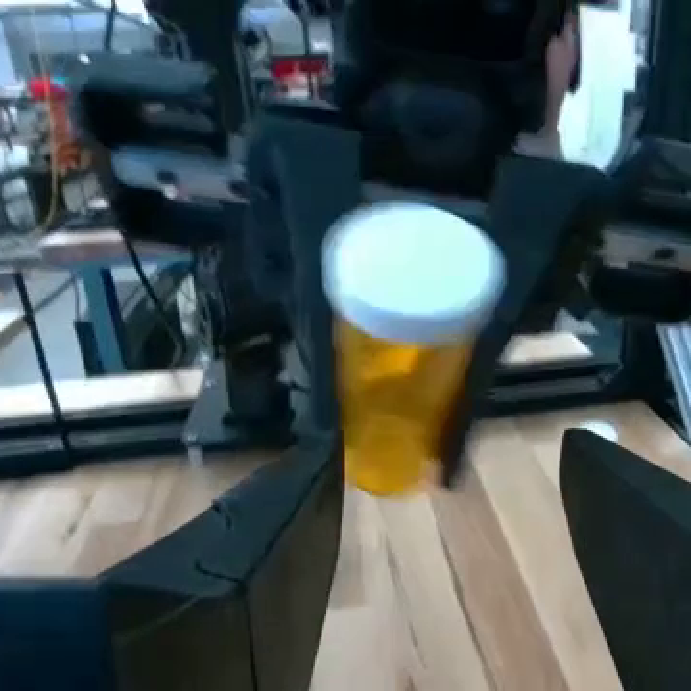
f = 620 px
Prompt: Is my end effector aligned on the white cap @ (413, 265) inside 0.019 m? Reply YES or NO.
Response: NO

